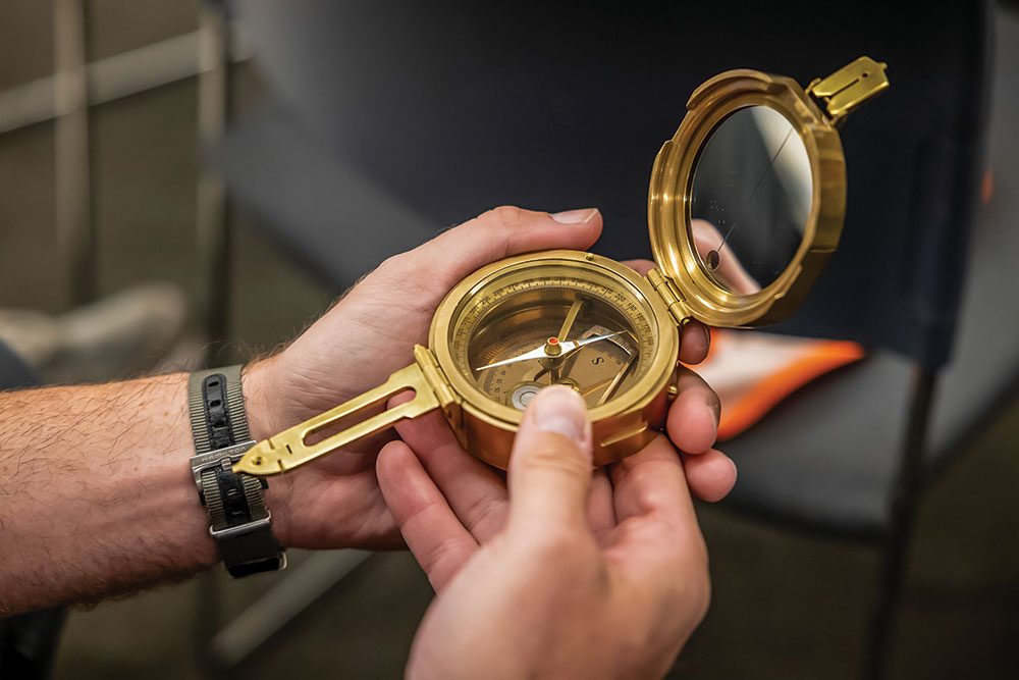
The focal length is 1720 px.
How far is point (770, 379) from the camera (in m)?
0.634
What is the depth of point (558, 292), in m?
0.519
